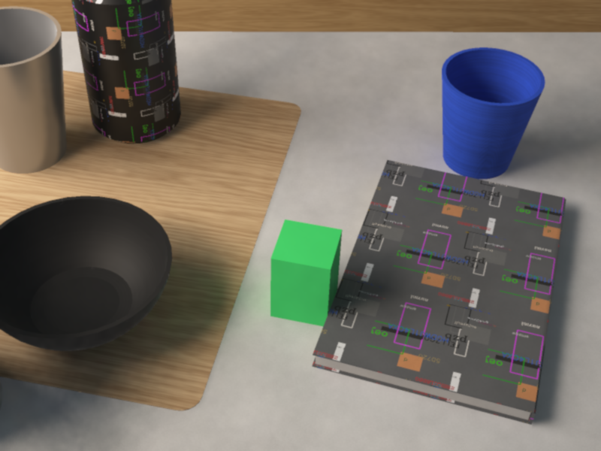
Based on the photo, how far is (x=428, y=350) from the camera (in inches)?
22.03

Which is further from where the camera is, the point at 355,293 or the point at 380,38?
the point at 380,38

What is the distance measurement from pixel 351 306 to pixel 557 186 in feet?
0.71

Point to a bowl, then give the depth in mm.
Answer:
(80, 271), 612 mm

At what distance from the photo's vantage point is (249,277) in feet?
2.03

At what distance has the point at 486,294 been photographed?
0.60 metres

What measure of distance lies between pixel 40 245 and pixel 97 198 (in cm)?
5.0

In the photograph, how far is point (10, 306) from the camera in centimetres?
57.5

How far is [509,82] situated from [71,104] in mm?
364

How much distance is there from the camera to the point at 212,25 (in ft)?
4.00

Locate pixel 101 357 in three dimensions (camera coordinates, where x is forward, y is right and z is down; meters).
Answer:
(0.564, -0.126, 0.084)

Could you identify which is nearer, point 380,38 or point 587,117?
point 587,117

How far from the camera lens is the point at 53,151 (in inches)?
27.20

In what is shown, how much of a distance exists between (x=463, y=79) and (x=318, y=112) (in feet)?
0.42

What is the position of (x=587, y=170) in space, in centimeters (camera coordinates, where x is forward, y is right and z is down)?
(71.2, 22.9, -4.4)

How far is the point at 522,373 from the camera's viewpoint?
549 millimetres

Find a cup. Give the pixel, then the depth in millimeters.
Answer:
[481,124], 655 millimeters

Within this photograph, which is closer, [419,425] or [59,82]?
[419,425]

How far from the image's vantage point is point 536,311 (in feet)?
1.92
